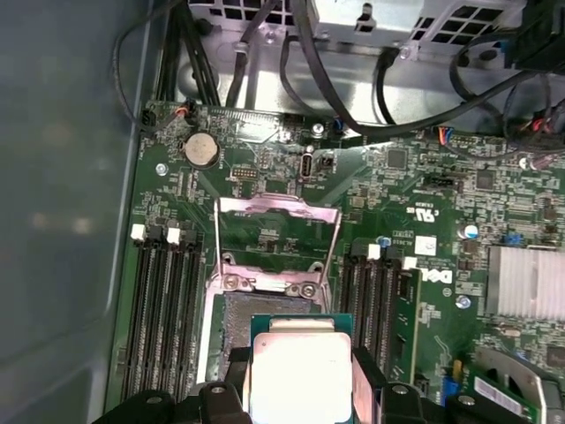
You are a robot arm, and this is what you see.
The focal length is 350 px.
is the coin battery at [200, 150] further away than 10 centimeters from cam yes
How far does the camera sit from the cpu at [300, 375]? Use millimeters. Roughly 144 millimeters from the viewpoint.
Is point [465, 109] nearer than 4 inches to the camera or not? no
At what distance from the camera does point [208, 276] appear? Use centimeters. Point [208, 276] sits about 21.3 centimeters away.
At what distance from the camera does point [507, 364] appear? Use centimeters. 16.8 centimeters, roughly.
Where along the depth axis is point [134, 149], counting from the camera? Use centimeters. 21.6 centimeters.
